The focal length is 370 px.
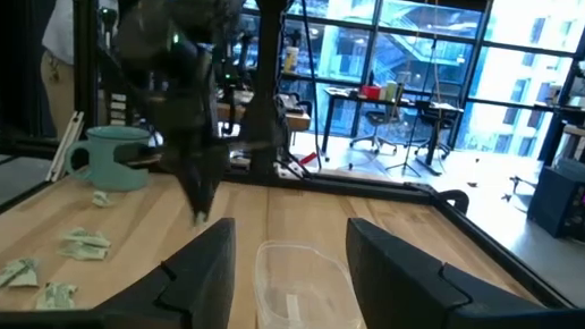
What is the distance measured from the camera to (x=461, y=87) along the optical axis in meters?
4.450

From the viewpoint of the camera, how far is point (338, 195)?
2.477ft

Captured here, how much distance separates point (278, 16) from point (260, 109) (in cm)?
16.1

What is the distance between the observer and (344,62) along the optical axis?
4369 mm

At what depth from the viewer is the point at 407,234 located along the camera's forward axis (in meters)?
0.619

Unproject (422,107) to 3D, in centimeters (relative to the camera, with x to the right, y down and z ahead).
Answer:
(132.7, -58.7, 393.7)

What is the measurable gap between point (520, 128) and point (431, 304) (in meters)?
5.183

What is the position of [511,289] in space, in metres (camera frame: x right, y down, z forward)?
(0.283, 0.162, 0.494)

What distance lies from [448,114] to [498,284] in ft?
12.378

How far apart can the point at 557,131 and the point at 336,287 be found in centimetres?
444.2

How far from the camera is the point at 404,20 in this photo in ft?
14.138

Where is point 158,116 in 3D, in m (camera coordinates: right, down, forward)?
(-0.135, -0.048, 0.364)

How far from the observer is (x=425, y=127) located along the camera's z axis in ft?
13.278

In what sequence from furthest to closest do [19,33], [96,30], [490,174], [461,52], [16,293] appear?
1. [461,52]
2. [490,174]
3. [19,33]
4. [96,30]
5. [16,293]

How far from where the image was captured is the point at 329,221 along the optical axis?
62.4cm

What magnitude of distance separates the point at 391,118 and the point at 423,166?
23.61 inches

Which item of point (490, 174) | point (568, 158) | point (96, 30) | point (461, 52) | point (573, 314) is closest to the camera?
point (573, 314)

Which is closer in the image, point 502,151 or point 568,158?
point 568,158

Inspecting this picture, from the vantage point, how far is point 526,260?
249.1 cm

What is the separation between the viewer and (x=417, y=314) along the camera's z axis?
68 mm

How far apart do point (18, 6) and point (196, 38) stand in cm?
351.2

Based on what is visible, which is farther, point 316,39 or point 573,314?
point 316,39

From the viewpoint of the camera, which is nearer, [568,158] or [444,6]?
[568,158]
